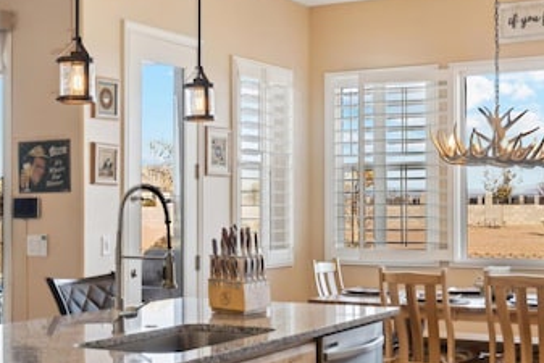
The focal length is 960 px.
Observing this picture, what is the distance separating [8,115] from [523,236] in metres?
4.12

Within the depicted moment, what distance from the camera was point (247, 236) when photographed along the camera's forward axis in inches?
159

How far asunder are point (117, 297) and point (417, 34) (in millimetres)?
4897

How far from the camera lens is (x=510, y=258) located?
302 inches

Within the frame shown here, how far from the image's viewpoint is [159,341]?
3.60 m

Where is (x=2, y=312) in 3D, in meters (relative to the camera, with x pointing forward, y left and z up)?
(5.88, 1.68, -0.81)

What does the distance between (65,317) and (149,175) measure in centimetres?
241

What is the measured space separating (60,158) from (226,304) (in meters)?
2.07

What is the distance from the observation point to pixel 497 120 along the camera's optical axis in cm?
603

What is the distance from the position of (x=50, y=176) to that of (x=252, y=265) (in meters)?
2.10

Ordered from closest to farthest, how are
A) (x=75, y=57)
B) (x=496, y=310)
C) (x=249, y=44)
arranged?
(x=75, y=57), (x=496, y=310), (x=249, y=44)

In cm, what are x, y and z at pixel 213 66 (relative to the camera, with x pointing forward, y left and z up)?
(699, 42, 83)

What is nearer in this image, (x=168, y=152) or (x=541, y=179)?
(x=168, y=152)

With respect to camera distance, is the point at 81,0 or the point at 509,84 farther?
the point at 509,84

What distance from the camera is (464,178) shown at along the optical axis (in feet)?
25.9

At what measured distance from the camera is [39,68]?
5.73 m

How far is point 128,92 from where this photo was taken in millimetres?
5997

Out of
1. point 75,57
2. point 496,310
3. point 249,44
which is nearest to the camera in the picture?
point 75,57

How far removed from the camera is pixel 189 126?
6.62 metres

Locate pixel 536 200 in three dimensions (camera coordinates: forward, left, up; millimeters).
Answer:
(7667, -2064, -154)

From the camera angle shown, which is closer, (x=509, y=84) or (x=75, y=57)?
(x=75, y=57)

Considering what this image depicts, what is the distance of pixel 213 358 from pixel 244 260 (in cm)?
103

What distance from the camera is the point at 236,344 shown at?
10.6ft
